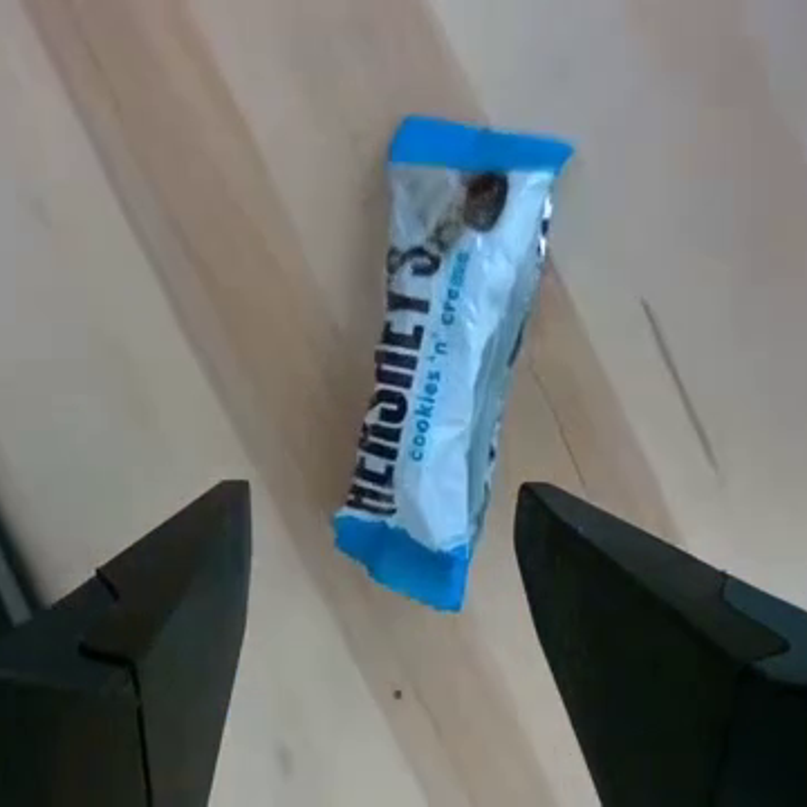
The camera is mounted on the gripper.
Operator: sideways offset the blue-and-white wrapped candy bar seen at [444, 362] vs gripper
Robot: About 0.009 meters right, I think.
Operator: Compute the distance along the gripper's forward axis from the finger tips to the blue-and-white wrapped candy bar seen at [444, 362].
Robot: About 0.026 meters, forward only.
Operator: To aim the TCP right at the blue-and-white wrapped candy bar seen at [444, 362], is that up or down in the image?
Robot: Up from the camera's view.
